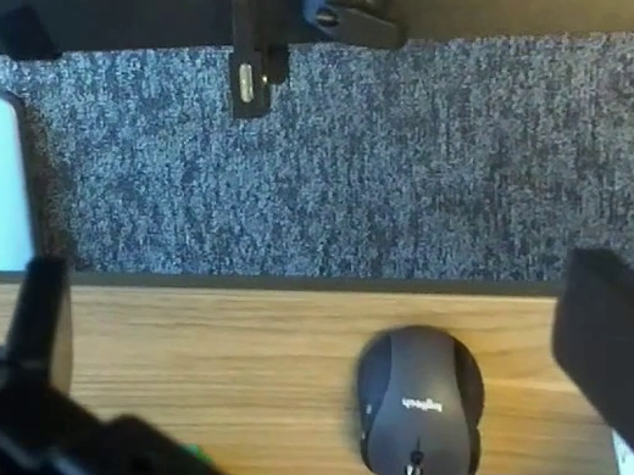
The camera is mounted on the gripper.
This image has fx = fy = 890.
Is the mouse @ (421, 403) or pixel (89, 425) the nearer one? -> pixel (89, 425)
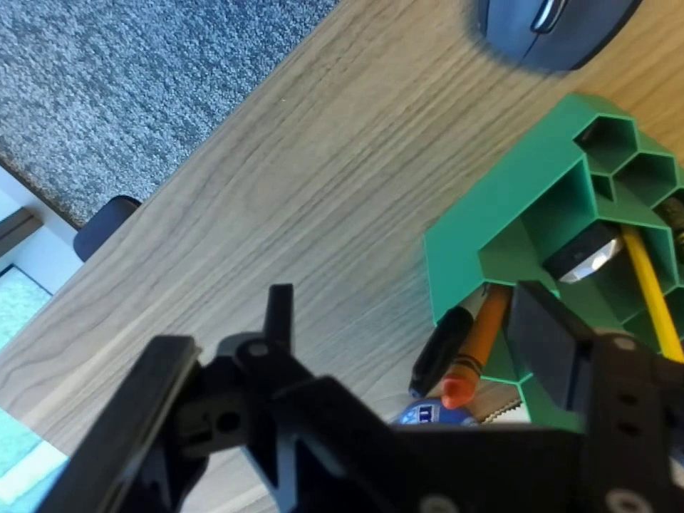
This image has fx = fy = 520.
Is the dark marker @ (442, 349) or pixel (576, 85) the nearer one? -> dark marker @ (442, 349)
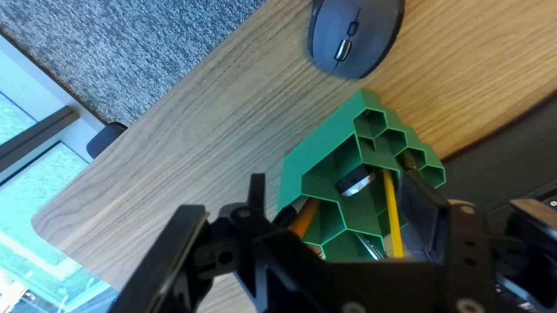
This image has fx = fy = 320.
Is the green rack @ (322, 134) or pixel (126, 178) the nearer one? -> green rack @ (322, 134)
